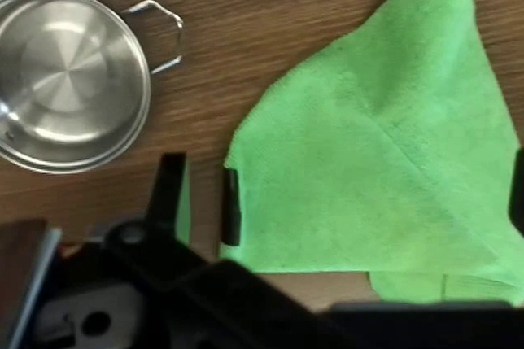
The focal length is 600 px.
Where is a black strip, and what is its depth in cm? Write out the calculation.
Pixel: (230, 208)
Edges: (231, 168), (231, 246)
Span in the image = 246 − 168 = 78 px
Actual span ≈ 4.6 cm
Depth = focal length × actual span ÷ span in the image = 600 × 4.6 ÷ 78 = 35.4 cm
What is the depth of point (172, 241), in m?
0.112
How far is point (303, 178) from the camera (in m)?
0.353
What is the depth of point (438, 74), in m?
0.309
